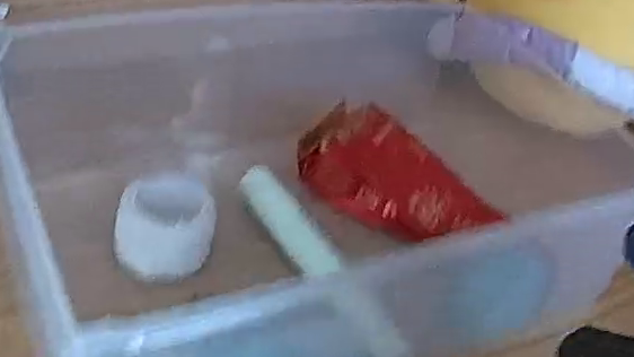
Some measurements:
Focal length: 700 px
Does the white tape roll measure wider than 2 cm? Yes
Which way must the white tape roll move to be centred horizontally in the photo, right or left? Right
